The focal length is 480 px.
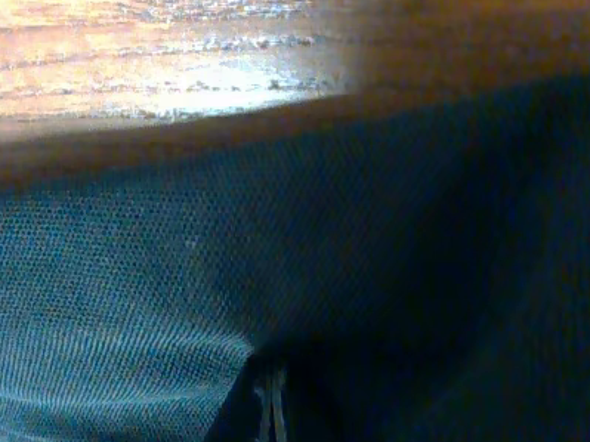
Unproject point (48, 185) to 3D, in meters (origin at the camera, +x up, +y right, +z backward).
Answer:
(0.007, -0.047, -0.089)

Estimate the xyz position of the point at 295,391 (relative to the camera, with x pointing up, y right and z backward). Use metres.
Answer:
(-0.027, 0.000, -0.077)

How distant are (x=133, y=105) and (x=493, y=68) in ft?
0.182

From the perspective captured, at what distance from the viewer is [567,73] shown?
62 millimetres

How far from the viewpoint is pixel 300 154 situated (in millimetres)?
73

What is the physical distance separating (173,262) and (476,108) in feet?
0.177

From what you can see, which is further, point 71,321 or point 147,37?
point 71,321

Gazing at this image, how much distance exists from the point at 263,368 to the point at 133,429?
0.046 meters

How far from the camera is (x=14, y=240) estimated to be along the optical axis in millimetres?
92

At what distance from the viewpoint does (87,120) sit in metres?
0.083

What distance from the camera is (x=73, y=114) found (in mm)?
83

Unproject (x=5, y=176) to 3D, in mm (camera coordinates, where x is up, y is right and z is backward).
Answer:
(9, -58, -93)

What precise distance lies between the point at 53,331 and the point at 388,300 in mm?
68

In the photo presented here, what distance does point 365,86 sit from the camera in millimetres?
69

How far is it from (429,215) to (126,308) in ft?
0.187

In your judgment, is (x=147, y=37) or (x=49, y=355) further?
(x=49, y=355)

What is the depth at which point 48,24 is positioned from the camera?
77 millimetres

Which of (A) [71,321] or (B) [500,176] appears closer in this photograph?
(B) [500,176]

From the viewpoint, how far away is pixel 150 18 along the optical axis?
7.2 centimetres

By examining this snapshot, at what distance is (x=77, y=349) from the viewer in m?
0.097
